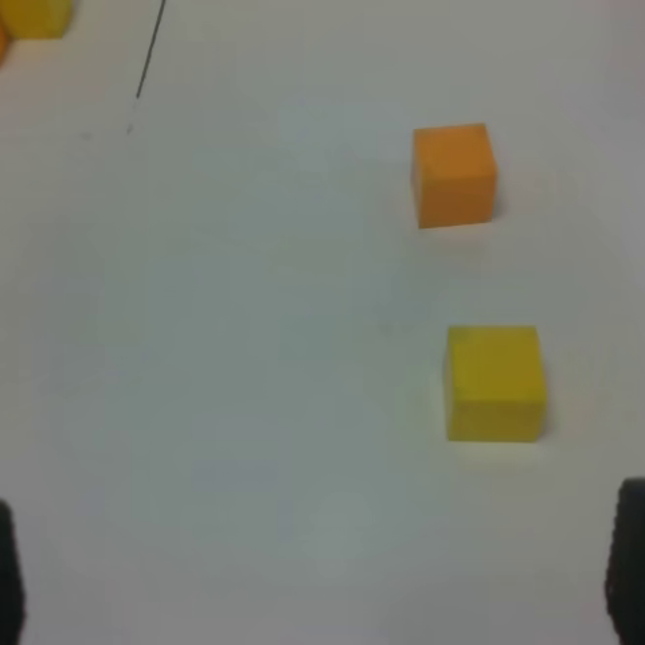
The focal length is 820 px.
### Relative to where the orange block seen at (454, 175) is in the frame, is the yellow block seen at (51, 23) up or down?
up

### Tell me the move, in the camera's own directions (left/right, up/down, forward/back), that brings the orange block seen at (454, 175) to where the yellow cube seen at (493, 368) is. Report lengths in cm.
right: 0.1, down: 9.5, back: 7.3

### Is the yellow cube seen at (493, 368) more than 3 cm wide from edge to edge?
yes

### When the yellow cube seen at (493, 368) is moved over to the yellow block seen at (51, 23), does it end up farther from the camera or closer to it?
farther

### in this photo, which way does the yellow block seen at (51, 23) have to slide to end up at the yellow cube seen at (493, 368): right or left?
right

